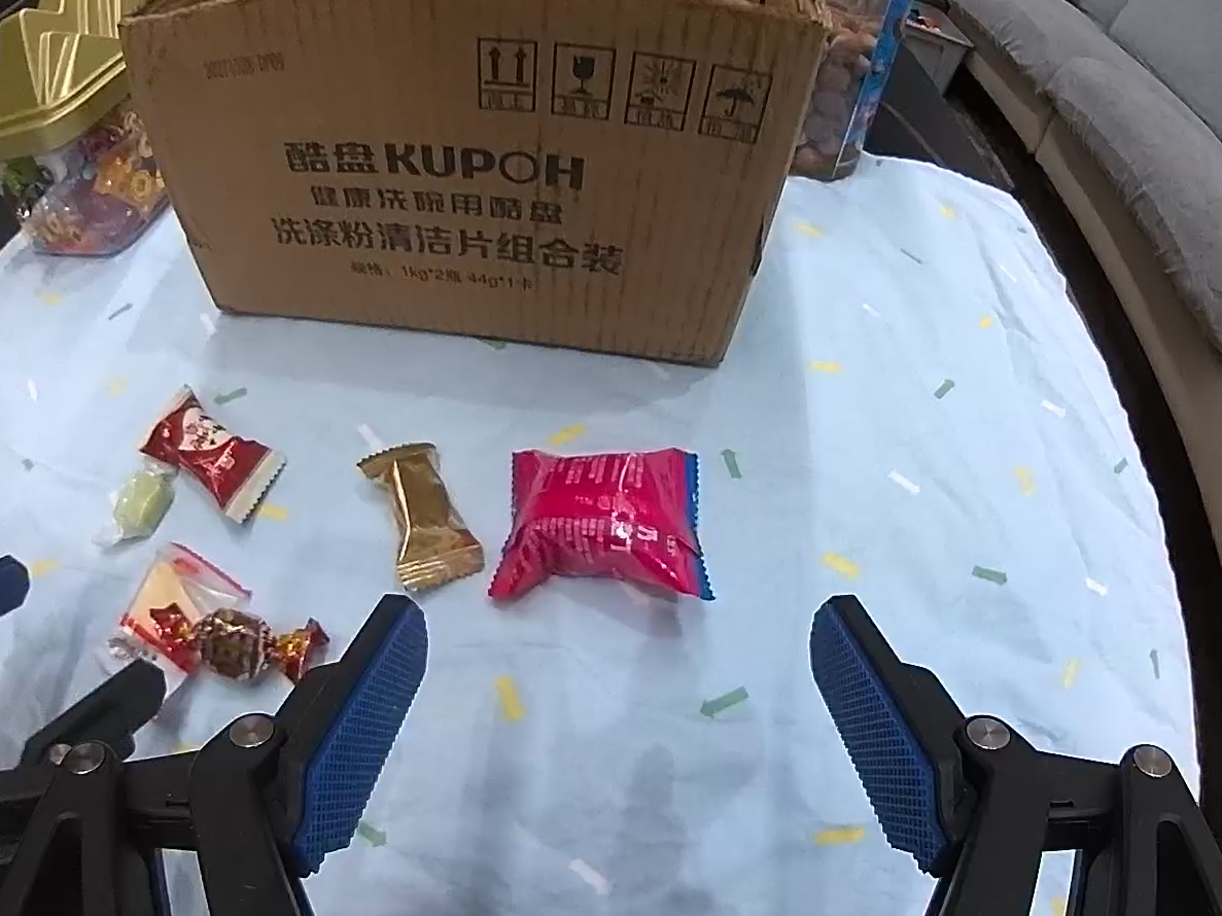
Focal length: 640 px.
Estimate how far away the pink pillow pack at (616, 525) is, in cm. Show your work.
True span: about 5.8 cm
Edge pixels: (512, 527), (697, 524)
Apparent span = sqrt((697 - 512)^2 + (527 - 524)^2) = 185 px
Depth = focal length * true span / apparent span = 640 * 5.8 / 185 = 20.1 cm
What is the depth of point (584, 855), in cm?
15.6
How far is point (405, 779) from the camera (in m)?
0.163
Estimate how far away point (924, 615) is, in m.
0.207
